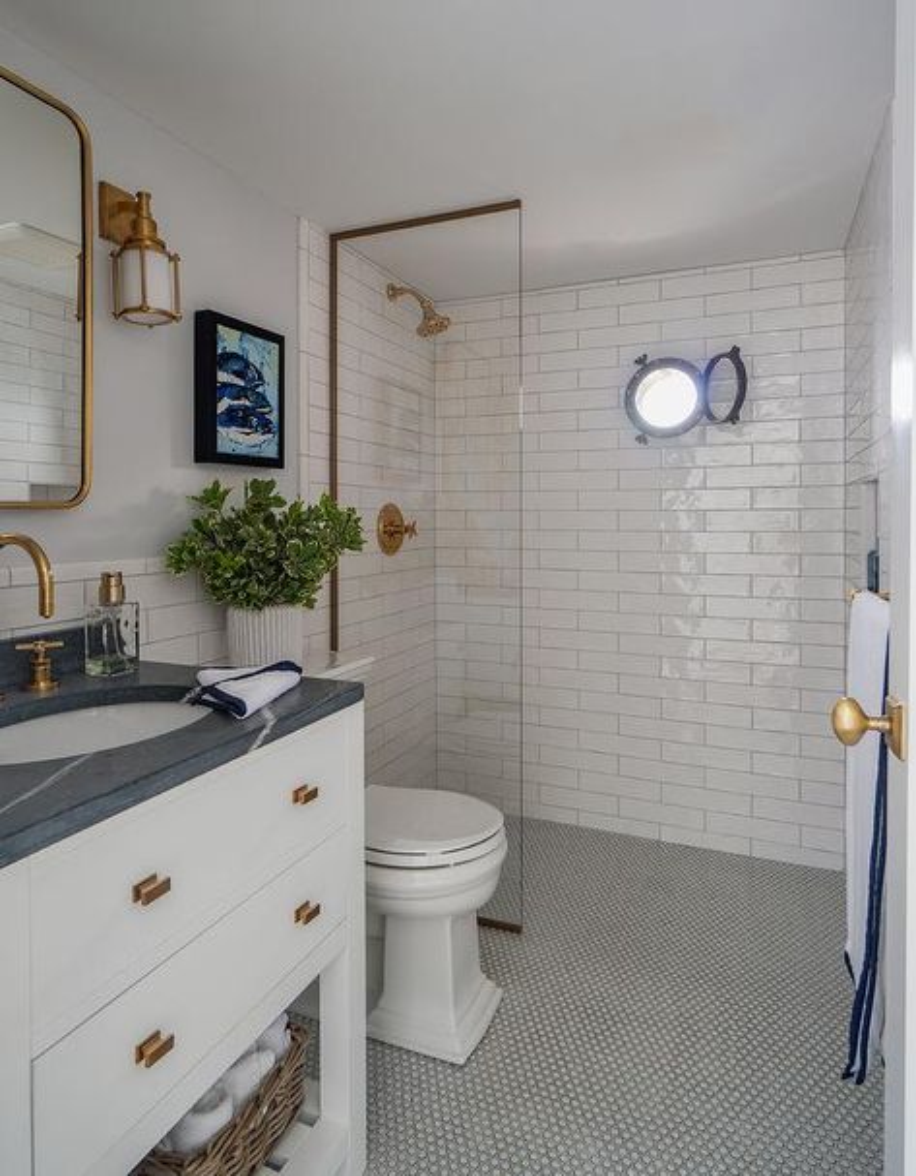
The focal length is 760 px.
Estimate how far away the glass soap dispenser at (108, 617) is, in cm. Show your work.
Opposite edges: (112, 571), (112, 677)
Physical size ≈ 23.3 cm
Size in the image = 677 − 571 = 106 px
Distance = focal length × physical size / size in the image = 760 × 23.3 / 106 = 167.1 cm
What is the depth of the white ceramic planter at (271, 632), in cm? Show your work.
Opposite edges: (225, 635), (304, 635)
Physical size ≈ 20.6 cm
Size in the image = 304 − 225 = 79 px
Distance = focal length × physical size / size in the image = 760 × 20.6 / 79 = 198.2 cm
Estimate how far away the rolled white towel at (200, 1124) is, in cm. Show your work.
Opposite edges: (225, 1085), (161, 1152)
Physical size ≈ 16.5 cm
Size in the image = √((225 − 161)² + (1152 − 1085)²) = 93 px
Distance = focal length × physical size / size in the image = 760 × 16.5 / 93 = 134.8 cm
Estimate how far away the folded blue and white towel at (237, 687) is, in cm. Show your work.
Opposite edges: (187, 695), (299, 684)
Physical size ≈ 20.5 cm
Size in the image = √((299 − 187)² + (695 − 684)²) = 113 px
Distance = focal length × physical size / size in the image = 760 × 20.5 / 113 = 137.9 cm
